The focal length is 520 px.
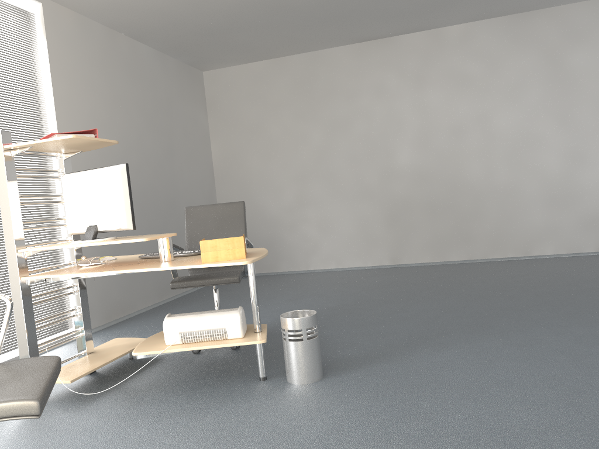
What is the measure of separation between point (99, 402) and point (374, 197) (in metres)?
4.75

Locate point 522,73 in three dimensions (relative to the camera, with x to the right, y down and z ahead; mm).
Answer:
(2717, -1841, 6315)

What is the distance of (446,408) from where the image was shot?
2338 millimetres

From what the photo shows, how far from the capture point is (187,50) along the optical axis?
641 cm

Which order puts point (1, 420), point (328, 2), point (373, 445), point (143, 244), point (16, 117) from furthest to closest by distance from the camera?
point (143, 244) > point (328, 2) > point (16, 117) > point (373, 445) > point (1, 420)

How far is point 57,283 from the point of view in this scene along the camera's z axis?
448 cm

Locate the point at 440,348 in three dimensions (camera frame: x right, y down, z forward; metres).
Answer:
(0.87, 0.77, 3.22)

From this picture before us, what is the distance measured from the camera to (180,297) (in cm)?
617

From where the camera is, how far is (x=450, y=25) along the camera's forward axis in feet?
21.3

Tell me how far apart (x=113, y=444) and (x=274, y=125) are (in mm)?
5454

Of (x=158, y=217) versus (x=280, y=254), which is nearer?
(x=158, y=217)

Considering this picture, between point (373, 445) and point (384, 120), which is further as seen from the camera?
point (384, 120)

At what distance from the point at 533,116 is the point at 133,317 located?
5.18 meters

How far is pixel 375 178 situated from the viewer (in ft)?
22.6

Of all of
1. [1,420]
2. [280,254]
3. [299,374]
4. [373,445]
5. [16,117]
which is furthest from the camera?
[280,254]

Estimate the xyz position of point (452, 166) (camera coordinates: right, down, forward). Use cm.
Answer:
(195, -74, 662)

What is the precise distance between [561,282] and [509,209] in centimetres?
182

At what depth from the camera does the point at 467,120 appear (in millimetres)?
6527

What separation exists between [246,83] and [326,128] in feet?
4.33

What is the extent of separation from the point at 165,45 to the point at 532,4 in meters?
4.31

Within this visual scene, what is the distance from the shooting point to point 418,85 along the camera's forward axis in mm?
6657

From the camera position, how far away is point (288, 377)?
9.47 feet

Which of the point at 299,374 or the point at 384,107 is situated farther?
the point at 384,107
